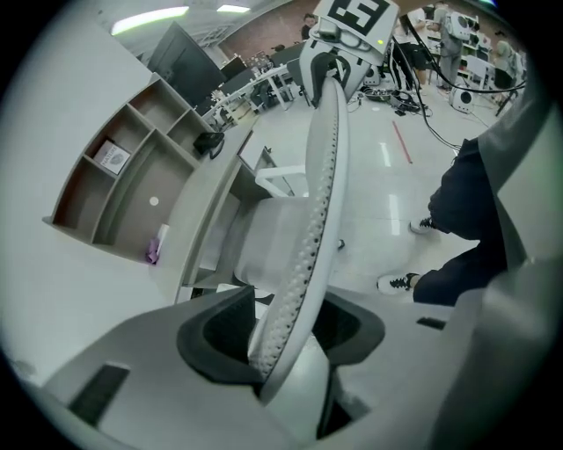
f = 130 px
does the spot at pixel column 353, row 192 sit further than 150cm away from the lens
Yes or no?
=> No
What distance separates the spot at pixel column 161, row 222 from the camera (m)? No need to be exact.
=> 0.64m
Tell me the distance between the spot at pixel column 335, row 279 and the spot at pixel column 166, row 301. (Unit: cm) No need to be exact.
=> 92cm
